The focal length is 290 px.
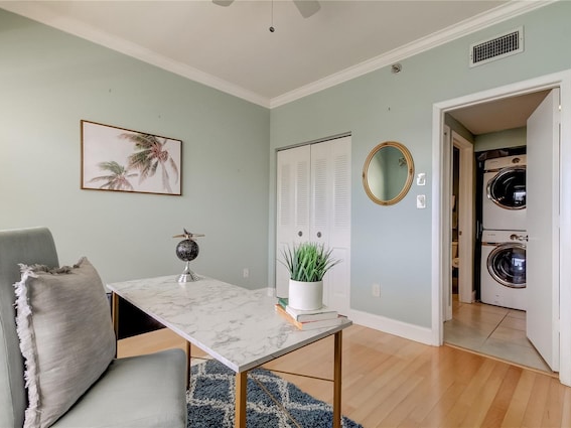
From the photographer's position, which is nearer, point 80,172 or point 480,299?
point 80,172

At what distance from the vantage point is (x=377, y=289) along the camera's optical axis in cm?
282

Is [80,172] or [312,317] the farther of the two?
[80,172]

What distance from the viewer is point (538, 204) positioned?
7.39 feet

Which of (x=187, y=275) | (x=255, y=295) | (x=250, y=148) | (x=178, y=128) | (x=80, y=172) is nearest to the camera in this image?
(x=255, y=295)

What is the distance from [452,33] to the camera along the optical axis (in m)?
2.33

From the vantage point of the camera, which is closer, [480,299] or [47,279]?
[47,279]

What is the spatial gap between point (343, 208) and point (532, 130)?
1.75 metres

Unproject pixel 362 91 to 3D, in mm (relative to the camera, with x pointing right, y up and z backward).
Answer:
(790, 1269, -2952)

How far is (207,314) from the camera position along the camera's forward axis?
3.89ft

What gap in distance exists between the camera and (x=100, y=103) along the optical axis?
247cm

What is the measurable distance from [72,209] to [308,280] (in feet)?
7.31

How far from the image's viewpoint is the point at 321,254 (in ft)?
3.74

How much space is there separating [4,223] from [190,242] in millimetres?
1474

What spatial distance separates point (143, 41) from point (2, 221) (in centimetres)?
185

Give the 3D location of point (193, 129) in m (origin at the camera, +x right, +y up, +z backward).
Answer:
(-1.00, 0.92, -3.10)

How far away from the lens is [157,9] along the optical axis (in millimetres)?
2164

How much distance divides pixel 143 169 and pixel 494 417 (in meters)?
3.15

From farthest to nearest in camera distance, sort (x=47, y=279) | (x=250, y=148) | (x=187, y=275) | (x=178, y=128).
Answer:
1. (x=250, y=148)
2. (x=178, y=128)
3. (x=187, y=275)
4. (x=47, y=279)

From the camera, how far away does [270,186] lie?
3897 millimetres

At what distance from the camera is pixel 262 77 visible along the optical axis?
3.21 meters

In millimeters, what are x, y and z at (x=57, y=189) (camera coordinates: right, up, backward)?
(-1811, 192, -2274)

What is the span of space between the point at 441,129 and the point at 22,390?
2.94m
